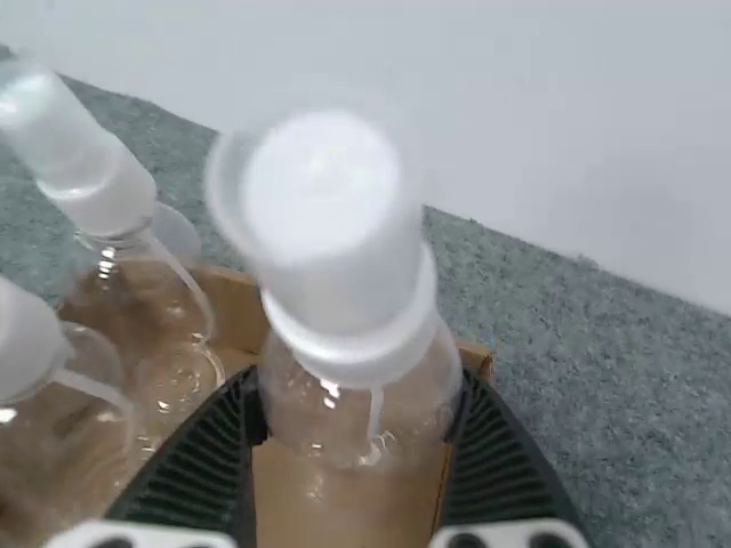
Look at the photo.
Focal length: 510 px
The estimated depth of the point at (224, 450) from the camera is 9 cm.
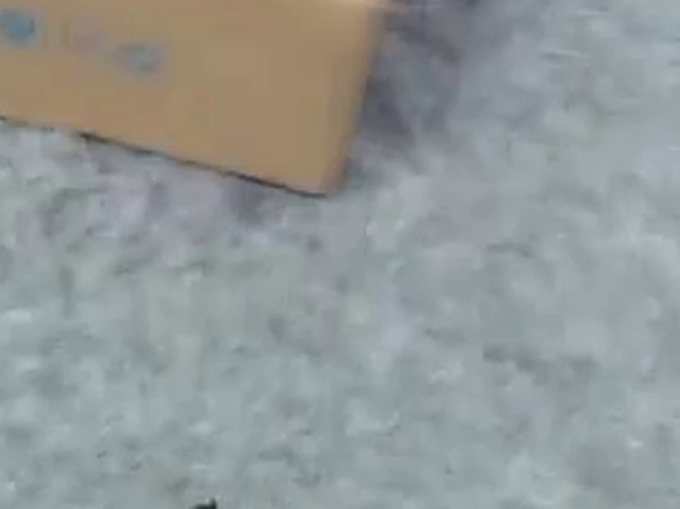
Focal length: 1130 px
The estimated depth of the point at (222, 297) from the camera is 24 cm.
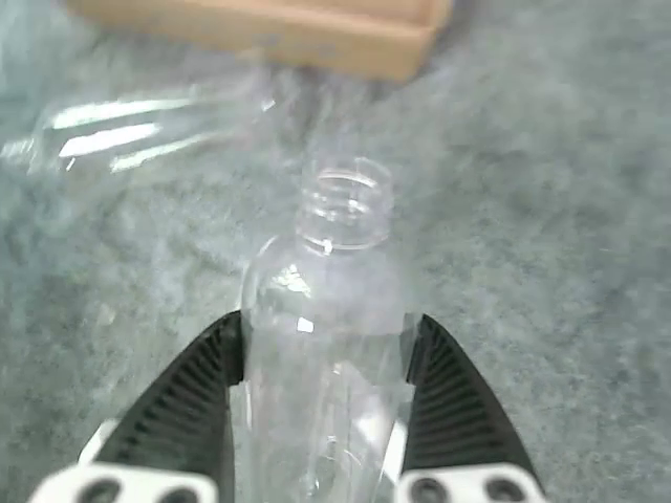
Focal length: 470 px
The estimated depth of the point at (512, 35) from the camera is 20 cm.
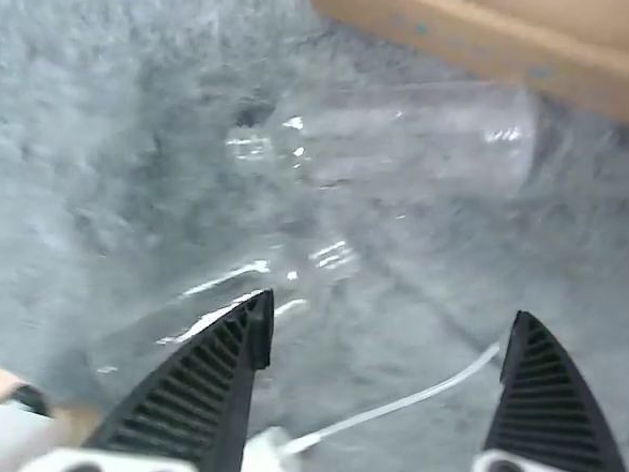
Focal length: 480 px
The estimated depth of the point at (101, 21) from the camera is 24 cm.
